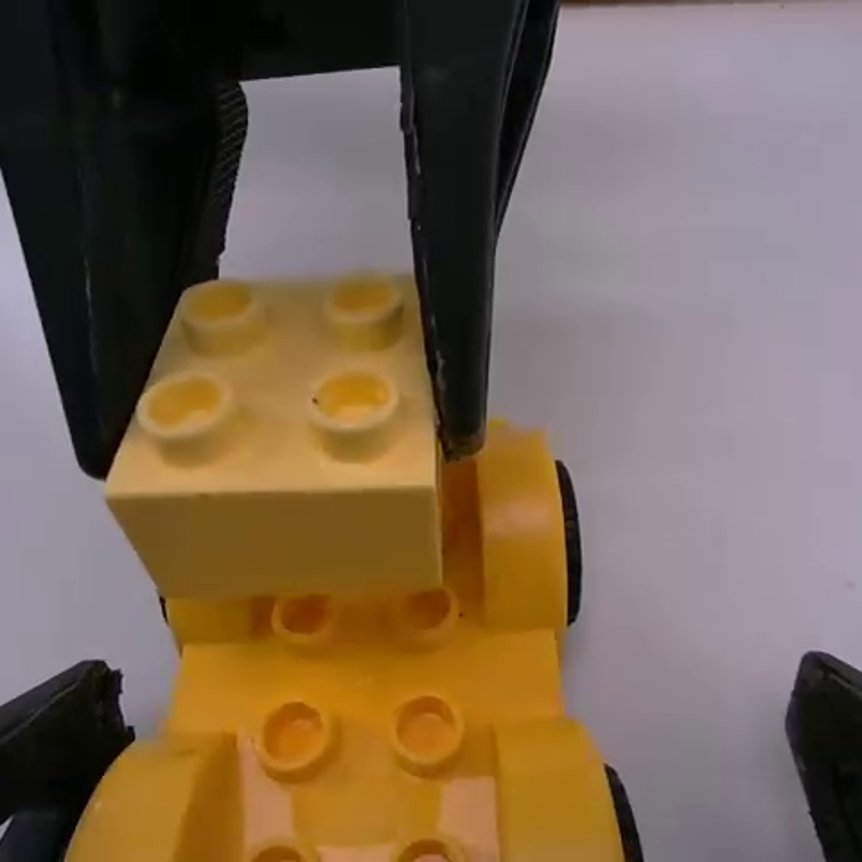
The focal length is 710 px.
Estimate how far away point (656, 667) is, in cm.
11.4
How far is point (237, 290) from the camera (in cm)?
8.5
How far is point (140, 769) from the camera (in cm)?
7.5
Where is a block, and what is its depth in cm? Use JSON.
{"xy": [275, 467], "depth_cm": 6.9}
